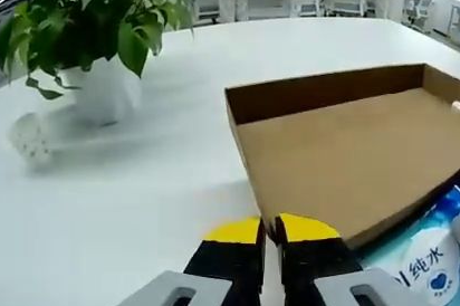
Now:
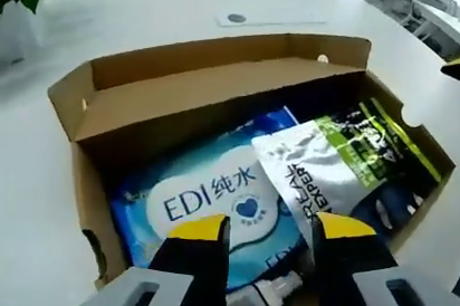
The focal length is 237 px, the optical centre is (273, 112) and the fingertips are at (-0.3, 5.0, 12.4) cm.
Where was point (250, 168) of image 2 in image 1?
[438, 246]
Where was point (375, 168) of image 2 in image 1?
out of view
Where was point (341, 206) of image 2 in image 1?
out of view
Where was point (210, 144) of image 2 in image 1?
[403, 233]
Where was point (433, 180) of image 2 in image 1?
out of view
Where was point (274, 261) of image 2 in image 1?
out of view
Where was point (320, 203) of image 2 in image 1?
out of view
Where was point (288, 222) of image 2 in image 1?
out of view
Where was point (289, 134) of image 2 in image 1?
out of view
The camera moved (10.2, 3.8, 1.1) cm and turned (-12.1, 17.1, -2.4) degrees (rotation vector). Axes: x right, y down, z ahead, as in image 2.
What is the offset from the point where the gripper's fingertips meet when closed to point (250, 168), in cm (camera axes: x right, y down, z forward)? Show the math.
Match in image 1: (438, 246)
Lens distortion: too large to triangulate
Estimated depth ≈ 18.0 cm
Right of the camera = (x - centre x) × depth / focal length = (250 - 273) × 18.0 / 237 = -1.7 cm
Down from the camera = (y - centre y) × depth / focal length = (168 - 112) × 18.0 / 237 = 4.3 cm
From the fingertips = (right, down, depth) - fingertips = (-1.7, 4.3, 18.0) - (-0.3, 5.0, 12.4) = (-1.4, -0.7, 5.6) cm
Between the fingers? no
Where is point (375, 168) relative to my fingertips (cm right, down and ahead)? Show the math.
Match in image 1: out of view, so can't triangulate
Estimated depth ≈ 18.1 cm
Right of the camera ≈ 8.6 cm
Down from the camera ≈ 4.6 cm
From the fingertips = (right, down, depth) - fingertips = (8.6, 4.6, 18.1) - (-0.3, 5.0, 12.4) = (8.9, -0.4, 5.7) cm
Between the fingers? no
